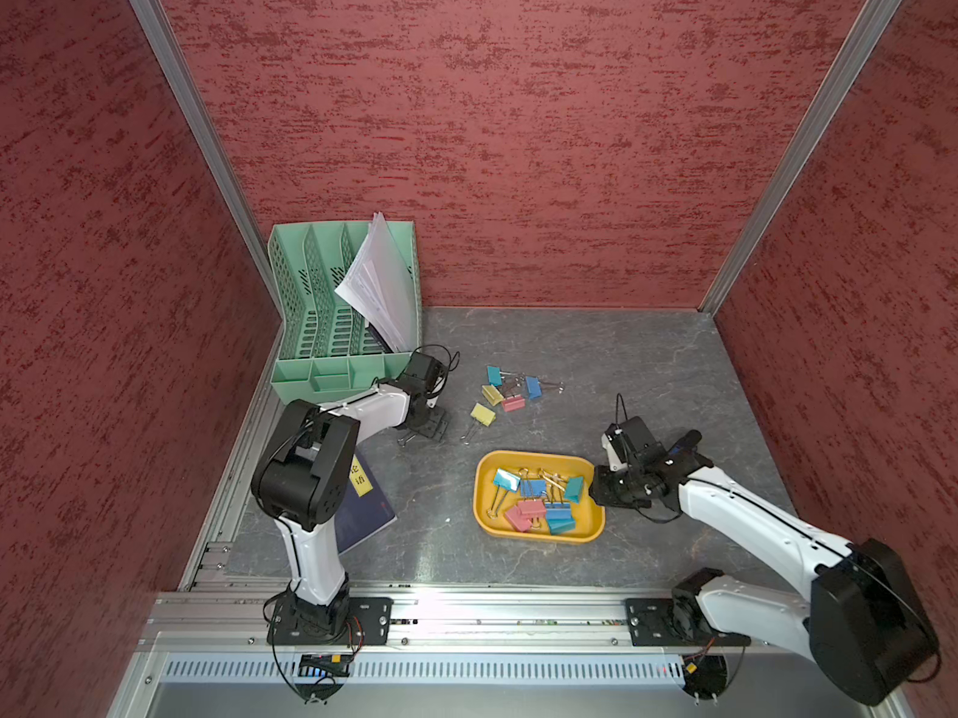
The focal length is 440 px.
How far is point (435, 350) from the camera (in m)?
1.144
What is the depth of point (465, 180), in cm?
96.5
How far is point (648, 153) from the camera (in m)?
0.922
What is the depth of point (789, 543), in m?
0.469
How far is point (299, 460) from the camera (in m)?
0.532
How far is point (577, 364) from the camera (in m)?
1.123
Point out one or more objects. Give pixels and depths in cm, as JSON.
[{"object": "yellow binder clip in pile", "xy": [490, 393], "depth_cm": 103.4}, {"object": "yellow binder clip", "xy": [481, 414], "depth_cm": 100.5}, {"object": "white paper stack", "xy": [381, 285], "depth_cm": 96.1}]
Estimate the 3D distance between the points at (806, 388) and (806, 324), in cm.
13.1
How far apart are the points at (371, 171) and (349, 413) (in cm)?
61.1
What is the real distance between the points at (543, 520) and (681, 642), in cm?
28.9
